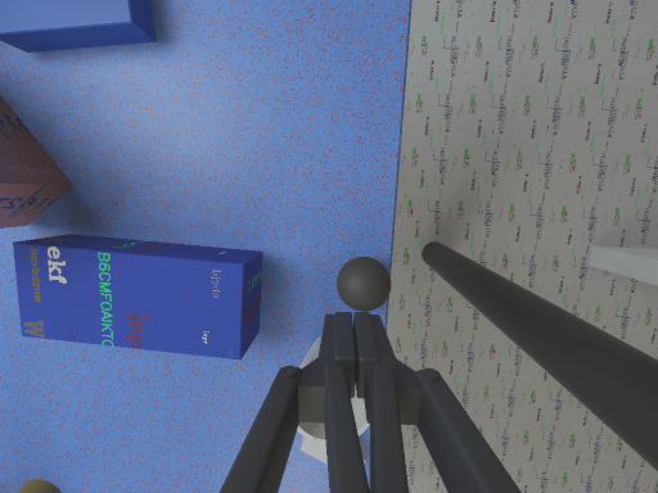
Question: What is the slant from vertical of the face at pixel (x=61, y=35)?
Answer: 1°

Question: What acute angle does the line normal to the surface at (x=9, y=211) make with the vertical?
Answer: 90°

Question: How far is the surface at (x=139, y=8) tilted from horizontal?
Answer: 90°

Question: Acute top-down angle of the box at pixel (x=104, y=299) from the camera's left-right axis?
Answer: 5°

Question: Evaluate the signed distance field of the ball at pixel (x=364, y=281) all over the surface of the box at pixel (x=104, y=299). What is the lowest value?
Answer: 2.4 inches

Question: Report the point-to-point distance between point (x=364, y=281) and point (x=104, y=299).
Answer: 7.0 inches

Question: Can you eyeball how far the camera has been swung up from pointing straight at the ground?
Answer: 10°

